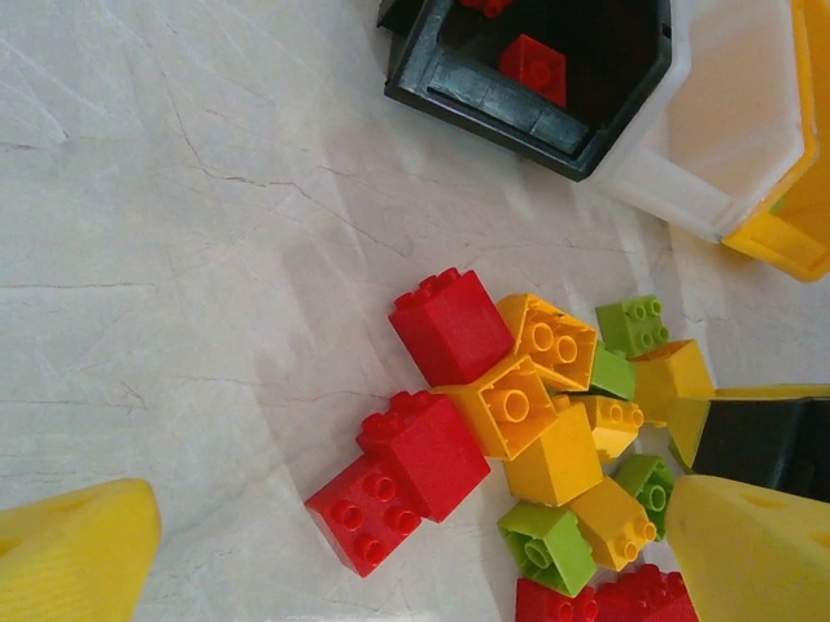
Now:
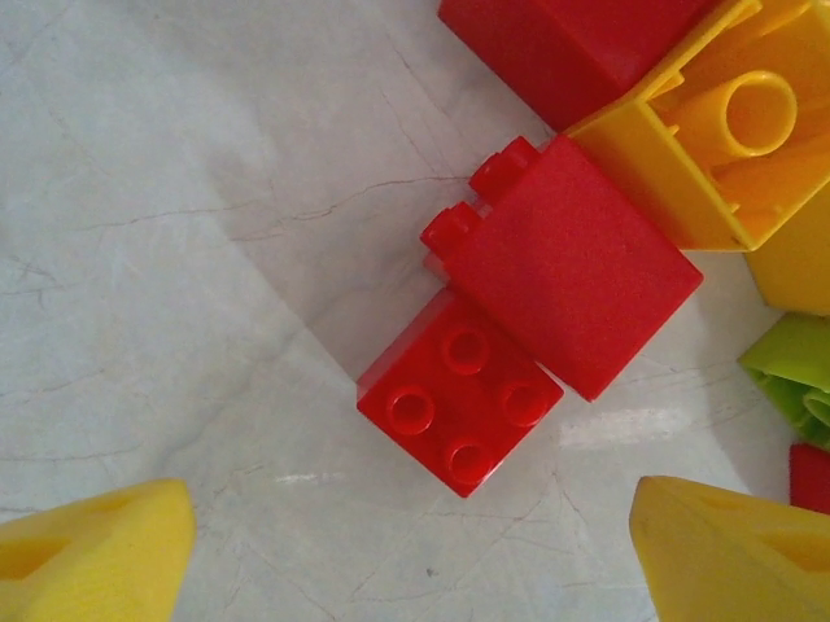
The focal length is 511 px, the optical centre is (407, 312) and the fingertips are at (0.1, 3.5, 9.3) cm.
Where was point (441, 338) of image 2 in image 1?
[373, 479]
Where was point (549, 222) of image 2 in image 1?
[433, 432]
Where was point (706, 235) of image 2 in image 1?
[494, 450]
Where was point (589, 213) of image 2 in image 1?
[450, 432]
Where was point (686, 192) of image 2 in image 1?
[489, 430]
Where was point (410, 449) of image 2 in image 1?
[342, 541]
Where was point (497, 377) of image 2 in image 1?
[395, 506]
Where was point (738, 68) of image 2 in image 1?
[511, 386]
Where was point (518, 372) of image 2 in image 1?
[405, 505]
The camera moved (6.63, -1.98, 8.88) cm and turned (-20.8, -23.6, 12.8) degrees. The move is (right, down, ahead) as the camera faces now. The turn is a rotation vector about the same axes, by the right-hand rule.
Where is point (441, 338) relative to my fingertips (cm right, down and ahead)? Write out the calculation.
Same point in image 1: (373, 479)
Lens distortion: small
With the camera's turn undone = (373, 479) rotated by (20.8, 23.6, -12.8) degrees = (606, 270)
Shift in x = 606 − 441 = 165 px
Pixels from centre = 606 − 407 = 199 px
Depth = (focal length × move right − pixels from centre × move ahead) ÷ shift = (511 × 6.63 − 199 × 8.88) ÷ 165 = (3387.93 − 1767.12) ÷ 165 = 1620.81 ÷ 165 = 9.8 cm
Right of the camera = (x − centre x) × depth ÷ focal length = (441 − 407) × 9.8 ÷ 511 = 0.7 cm
Down from the camera = (y − centre y) × depth ÷ focal length = (338 − 312) × 9.8 ÷ 511 = 0.5 cm
Offset = (right, down, depth) − fingertips = (0.7, 0.5, 9.8) − (0.1, 3.5, 9.3) = (0.6, -3.0, 0.5) cm
Between the fingers? no
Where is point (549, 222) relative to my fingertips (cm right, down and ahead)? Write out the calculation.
Same point in image 1: (433, 432)
Lens distortion: small
With the camera's turn undone = (433, 432) rotated by (20.8, 23.6, -12.8) degrees = (668, 210)
Shift in x = 668 − 549 = 119 px
Pixels from centre = 668 − 407 = 261 px
Depth = (focal length × move right − pixels from centre × move ahead) ÷ shift = (511 × 6.63 − 261 × 8.88) ÷ 119 = (3387.93 − 2317.68) ÷ 119 = 1070.25 ÷ 119 = 9.0 cm
Right of the camera = (x − centre x) × depth ÷ focal length = (549 − 407) × 9.0 ÷ 511 = 2.5 cm
Down from the camera = (y − centre y) × depth ÷ focal length = (222 − 312) × 9.0 ÷ 511 = -1.6 cm
Offset = (right, down, depth) − fingertips = (2.5, -1.6, 9.0) − (0.1, 3.5, 9.3) = (2.4, -5.1, -0.3) cm
Between the fingers? no
